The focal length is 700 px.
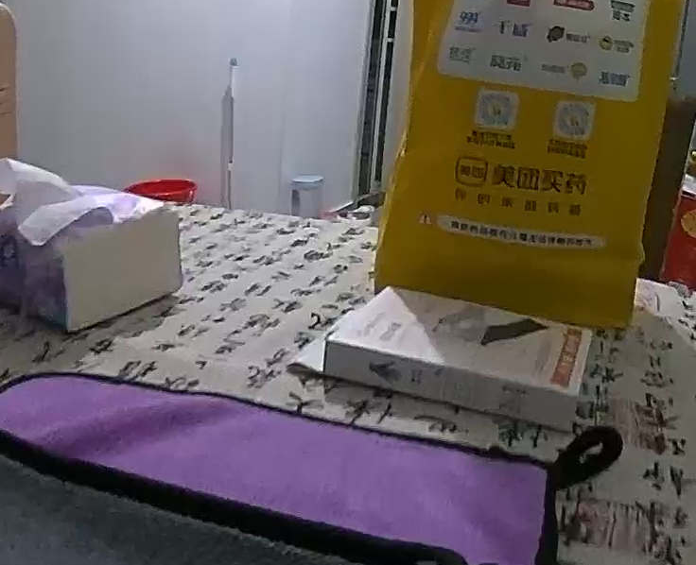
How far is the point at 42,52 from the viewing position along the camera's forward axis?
3.17 meters

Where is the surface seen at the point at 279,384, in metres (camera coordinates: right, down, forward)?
(-0.036, 0.052, 0.362)

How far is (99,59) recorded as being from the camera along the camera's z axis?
10.065 feet

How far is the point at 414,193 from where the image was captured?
0.44 metres

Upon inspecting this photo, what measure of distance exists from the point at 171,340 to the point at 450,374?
0.563 ft

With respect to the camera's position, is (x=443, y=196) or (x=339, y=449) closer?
(x=339, y=449)

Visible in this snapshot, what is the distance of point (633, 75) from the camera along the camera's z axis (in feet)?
1.27

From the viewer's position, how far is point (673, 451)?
1.017 ft

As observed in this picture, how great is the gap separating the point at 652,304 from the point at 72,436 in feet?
1.39

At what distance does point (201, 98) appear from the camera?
293.5 centimetres

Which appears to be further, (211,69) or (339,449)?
(211,69)

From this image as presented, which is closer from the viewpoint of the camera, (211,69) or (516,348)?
(516,348)

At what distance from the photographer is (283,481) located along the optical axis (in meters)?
0.27

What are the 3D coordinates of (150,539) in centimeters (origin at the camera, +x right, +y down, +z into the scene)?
(-6.1, 7.4, 19.6)

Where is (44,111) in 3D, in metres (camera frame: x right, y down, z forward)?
(-1.530, -0.907, 3.254)

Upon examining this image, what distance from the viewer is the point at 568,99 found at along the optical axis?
0.39 metres

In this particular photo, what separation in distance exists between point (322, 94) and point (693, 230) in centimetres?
192.1

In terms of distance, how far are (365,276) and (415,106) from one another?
5.89 inches

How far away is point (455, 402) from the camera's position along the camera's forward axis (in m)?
0.34

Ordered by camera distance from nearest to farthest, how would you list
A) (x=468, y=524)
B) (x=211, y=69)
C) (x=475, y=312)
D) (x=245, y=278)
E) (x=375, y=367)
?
(x=468, y=524), (x=375, y=367), (x=475, y=312), (x=245, y=278), (x=211, y=69)

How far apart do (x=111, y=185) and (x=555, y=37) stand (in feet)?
10.23

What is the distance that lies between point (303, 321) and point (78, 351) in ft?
0.46

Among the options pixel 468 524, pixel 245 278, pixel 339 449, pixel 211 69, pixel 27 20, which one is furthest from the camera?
pixel 27 20
